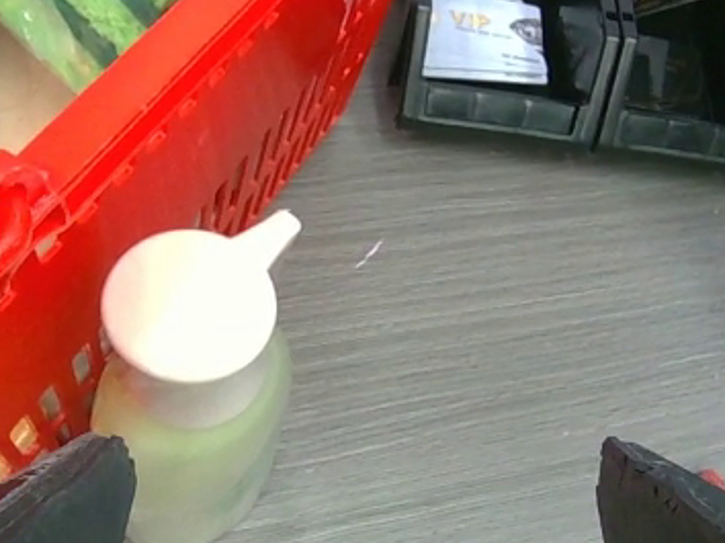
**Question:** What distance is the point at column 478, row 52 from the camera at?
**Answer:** 515 mm

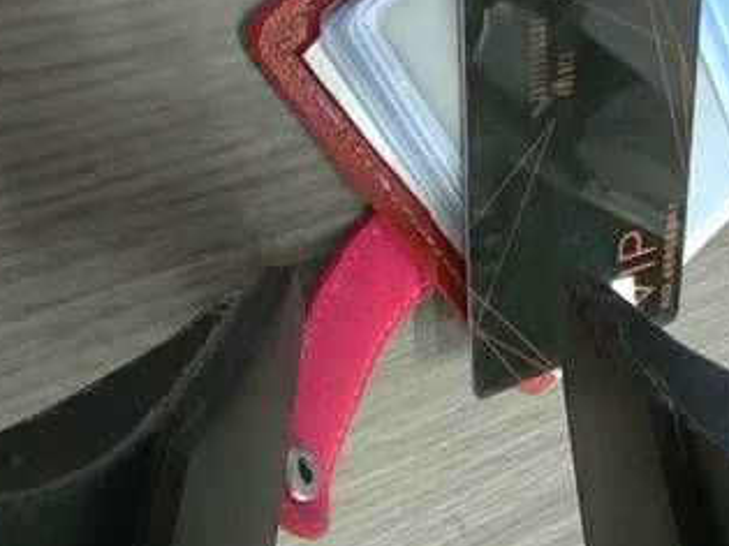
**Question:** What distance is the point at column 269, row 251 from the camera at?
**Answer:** 159 mm

